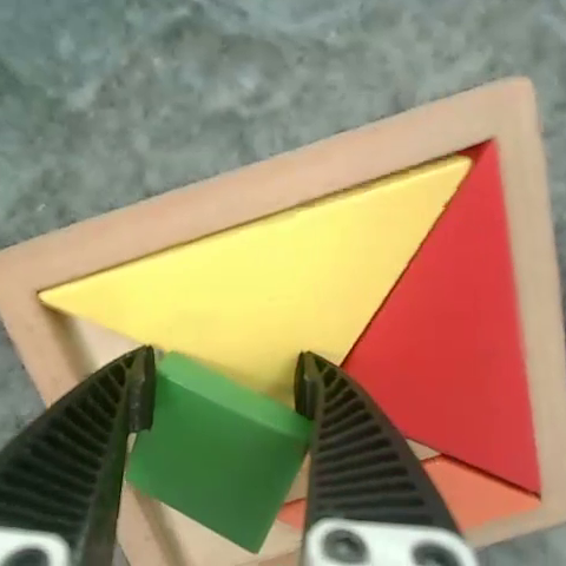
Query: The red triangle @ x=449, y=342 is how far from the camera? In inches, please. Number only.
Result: 4.9
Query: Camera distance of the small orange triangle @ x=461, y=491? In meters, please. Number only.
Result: 0.140
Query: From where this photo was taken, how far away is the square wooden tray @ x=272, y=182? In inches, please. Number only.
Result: 4.5
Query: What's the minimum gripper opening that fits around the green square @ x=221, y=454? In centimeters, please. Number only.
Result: 3.2
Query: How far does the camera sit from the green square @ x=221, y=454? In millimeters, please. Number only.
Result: 115
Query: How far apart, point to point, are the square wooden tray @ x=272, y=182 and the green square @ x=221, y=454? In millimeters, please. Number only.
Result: 60
